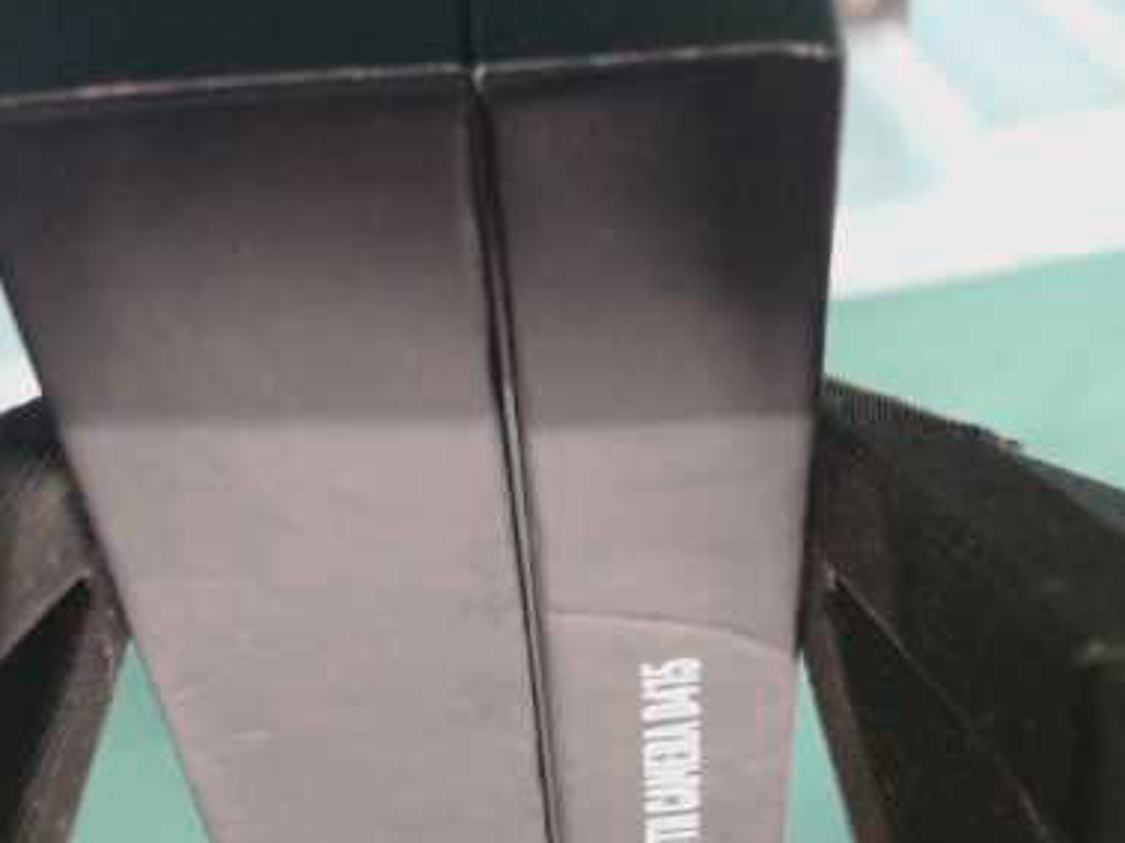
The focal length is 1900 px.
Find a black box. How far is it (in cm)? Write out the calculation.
Position in the image: (394, 132)
Edge pixels: (19, 308), (819, 308)
Apparent size = 819 - 19 = 800 px
Actual size ≈ 5.1 cm
Distance = focal length · actual size / apparent size = 1900 · 5.1 / 800 = 12.1 cm
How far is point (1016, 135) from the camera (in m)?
0.325
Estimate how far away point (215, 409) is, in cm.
12.6
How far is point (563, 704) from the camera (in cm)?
15.1
